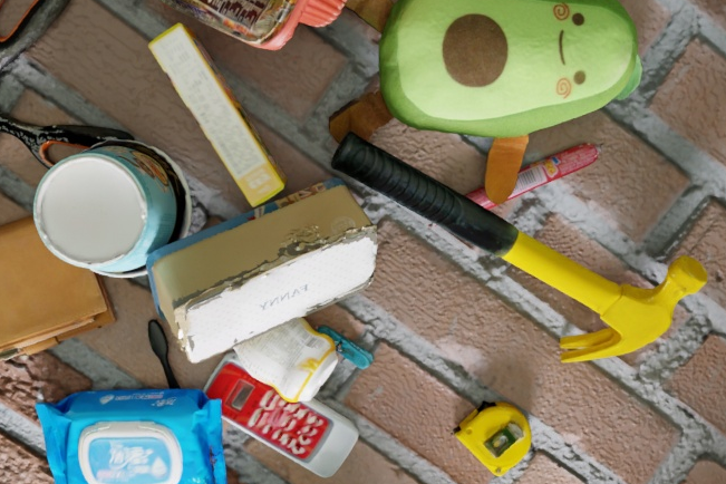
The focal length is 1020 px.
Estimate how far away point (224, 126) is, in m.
0.764
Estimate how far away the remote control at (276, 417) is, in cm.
87.3
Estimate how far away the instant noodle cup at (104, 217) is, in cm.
75.5
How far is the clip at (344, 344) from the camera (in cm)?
86.0
